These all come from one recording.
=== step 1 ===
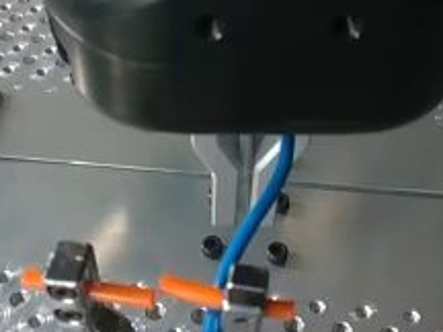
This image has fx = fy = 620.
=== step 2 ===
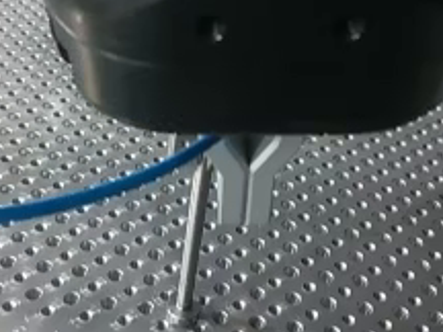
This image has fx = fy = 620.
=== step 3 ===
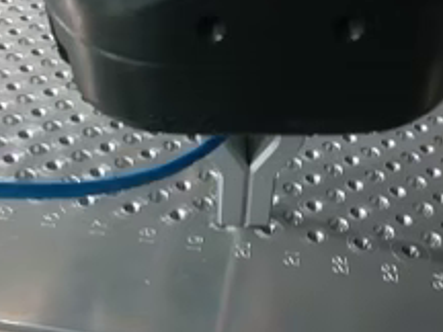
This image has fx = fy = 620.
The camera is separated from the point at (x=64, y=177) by 10.8 in.
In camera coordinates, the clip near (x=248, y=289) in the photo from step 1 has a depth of 3.5 in.
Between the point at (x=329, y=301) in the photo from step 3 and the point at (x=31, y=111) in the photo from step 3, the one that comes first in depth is the point at (x=329, y=301) in the photo from step 3.
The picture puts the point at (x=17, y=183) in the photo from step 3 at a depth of 10.5 in.
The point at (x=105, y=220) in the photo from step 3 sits 10.1 in from the camera.
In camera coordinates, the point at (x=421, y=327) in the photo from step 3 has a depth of 9.2 in.
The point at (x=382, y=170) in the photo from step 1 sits 12.8 in from the camera.
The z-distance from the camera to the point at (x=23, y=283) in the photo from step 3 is 8.8 in.
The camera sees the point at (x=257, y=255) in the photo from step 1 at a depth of 11.4 in.
